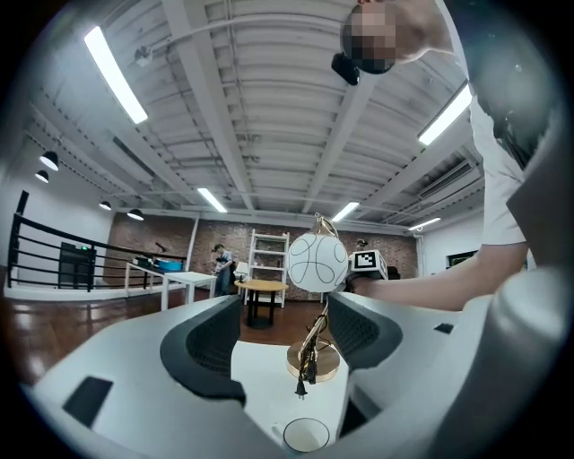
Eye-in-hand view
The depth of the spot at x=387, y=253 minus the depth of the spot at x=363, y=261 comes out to 4.19 metres.
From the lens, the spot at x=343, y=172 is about 2.61 metres away.
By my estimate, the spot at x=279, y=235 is 4.46 metres from the camera.
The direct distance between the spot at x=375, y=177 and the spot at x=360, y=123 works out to 1.51 metres.
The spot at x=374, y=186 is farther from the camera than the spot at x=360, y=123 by 1.39 metres.
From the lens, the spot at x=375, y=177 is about 2.59 metres away.
